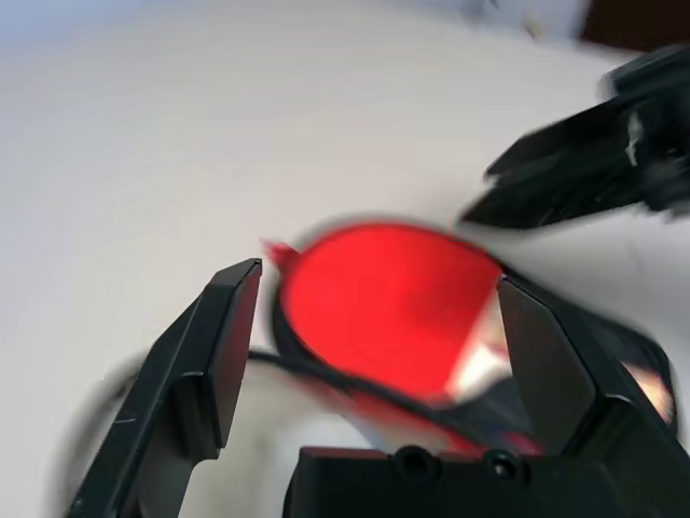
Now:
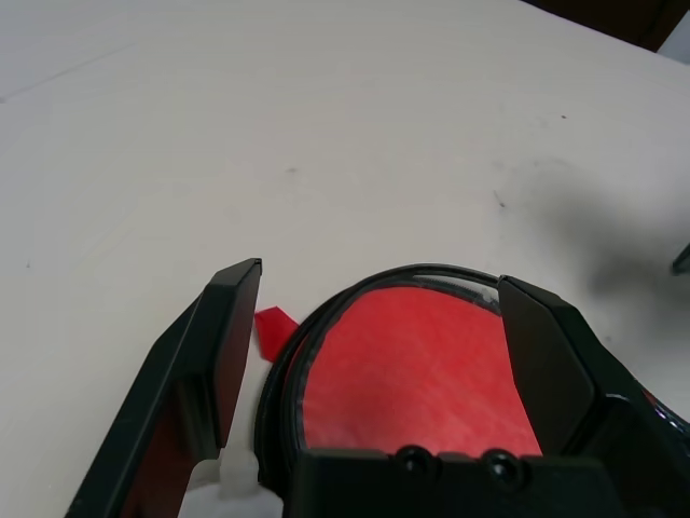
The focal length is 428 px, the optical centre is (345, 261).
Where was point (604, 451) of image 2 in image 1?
on the gripper
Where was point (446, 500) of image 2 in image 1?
on the gripper
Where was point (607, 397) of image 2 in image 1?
on the gripper
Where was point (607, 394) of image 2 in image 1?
on the gripper
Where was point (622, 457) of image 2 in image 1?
on the gripper
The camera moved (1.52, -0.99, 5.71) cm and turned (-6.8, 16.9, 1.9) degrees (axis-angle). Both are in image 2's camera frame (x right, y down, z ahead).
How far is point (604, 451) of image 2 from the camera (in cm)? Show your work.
In image 1: it moves with the camera, so can't triangulate
Depth by eye: about 8.1 cm
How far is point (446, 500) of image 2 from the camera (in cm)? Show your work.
In image 1: it moves with the camera, so can't triangulate
Depth by eye: about 5.6 cm
